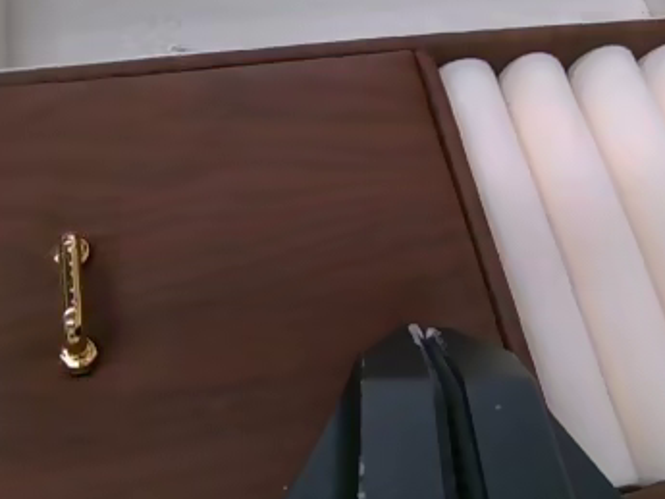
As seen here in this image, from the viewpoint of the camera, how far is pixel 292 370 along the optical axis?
10.2cm

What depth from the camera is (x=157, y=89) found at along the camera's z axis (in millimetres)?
125

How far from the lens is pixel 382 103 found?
5.01 inches

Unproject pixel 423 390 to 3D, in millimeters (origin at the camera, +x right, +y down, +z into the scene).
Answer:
(9, 14, 74)

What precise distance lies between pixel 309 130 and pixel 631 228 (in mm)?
57

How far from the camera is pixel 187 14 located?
0.176 metres

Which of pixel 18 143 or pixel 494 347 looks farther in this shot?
pixel 18 143

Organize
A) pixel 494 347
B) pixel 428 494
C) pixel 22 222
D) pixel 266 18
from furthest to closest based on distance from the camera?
pixel 266 18, pixel 22 222, pixel 494 347, pixel 428 494

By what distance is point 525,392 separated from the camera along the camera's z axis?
0.243 feet

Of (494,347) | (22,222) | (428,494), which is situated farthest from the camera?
(22,222)

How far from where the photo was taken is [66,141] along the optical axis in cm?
11.9

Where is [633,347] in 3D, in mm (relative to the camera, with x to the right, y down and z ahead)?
(46, 15, 113)

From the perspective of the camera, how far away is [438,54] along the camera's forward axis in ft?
0.449

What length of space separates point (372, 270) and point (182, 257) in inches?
1.09

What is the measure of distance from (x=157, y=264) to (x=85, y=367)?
18 millimetres

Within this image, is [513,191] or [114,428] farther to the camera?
[513,191]

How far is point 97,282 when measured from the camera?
0.354ft

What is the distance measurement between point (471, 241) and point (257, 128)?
3.8 cm

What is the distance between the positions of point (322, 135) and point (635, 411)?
0.210 ft

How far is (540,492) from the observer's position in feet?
0.200

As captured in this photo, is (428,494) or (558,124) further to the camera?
(558,124)

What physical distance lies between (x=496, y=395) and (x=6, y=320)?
0.069m

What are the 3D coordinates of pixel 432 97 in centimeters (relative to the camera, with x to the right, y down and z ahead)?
(1.7, -2.5, 12.8)
